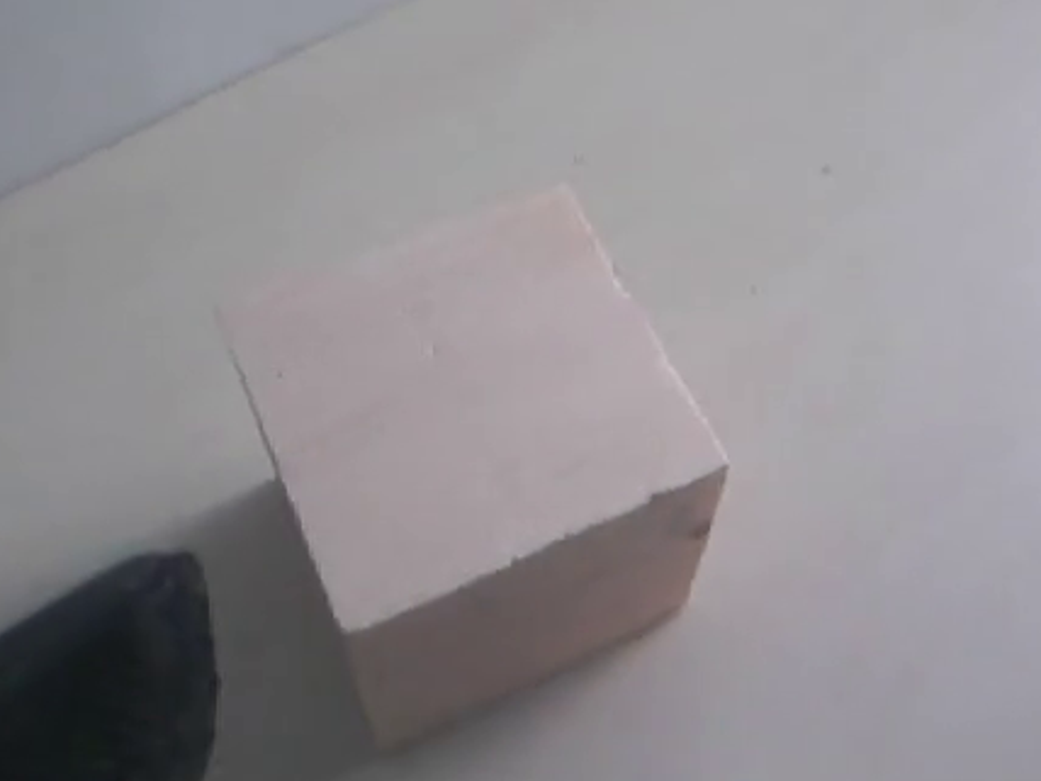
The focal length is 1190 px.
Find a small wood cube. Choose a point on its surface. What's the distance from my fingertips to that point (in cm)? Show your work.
Where the fingertips would meet: pixel (702, 649), depth ~ 12.0 cm
Small wood cube: pixel (499, 463), depth ~ 22.9 cm
Forward = object depth - fingertip depth = 22.9 - 12.0 = 10.9 cm
Right of the fingertips ~ -3.7 cm
Down from the fingertips ~ -0.6 cm
Distance = sqrt(forward**2 + right**2 + down**2) = sqrt(10.9**2 + (-3.7)**2 + (-0.6)**2) = 11.5 cm
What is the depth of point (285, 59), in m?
0.38
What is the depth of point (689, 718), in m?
0.29
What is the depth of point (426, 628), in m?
0.22
